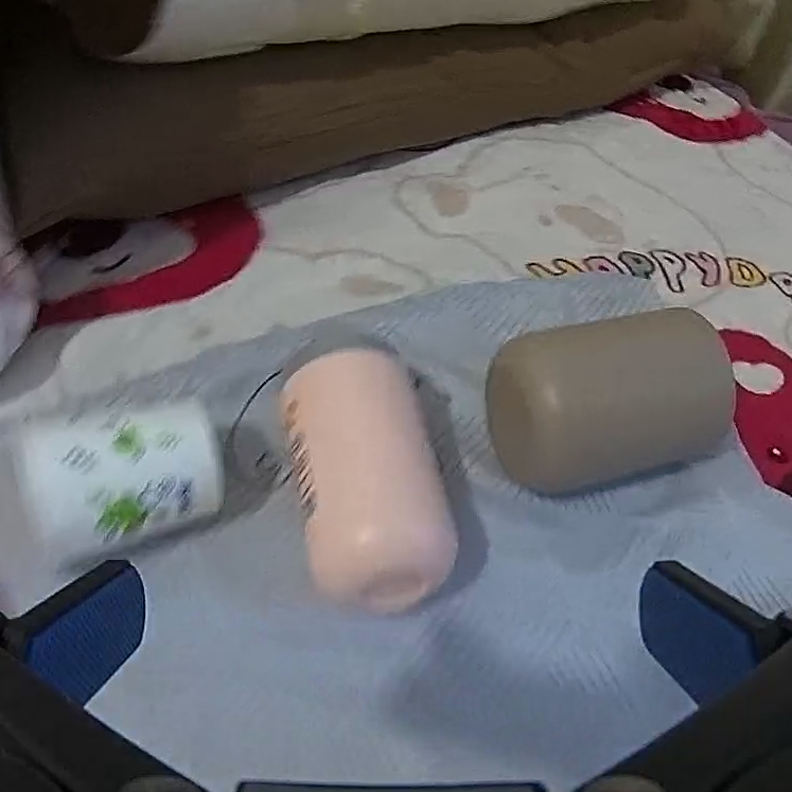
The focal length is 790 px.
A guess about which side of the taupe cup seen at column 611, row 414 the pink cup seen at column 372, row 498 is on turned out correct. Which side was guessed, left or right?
Left.
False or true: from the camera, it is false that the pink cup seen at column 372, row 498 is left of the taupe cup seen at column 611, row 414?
False.
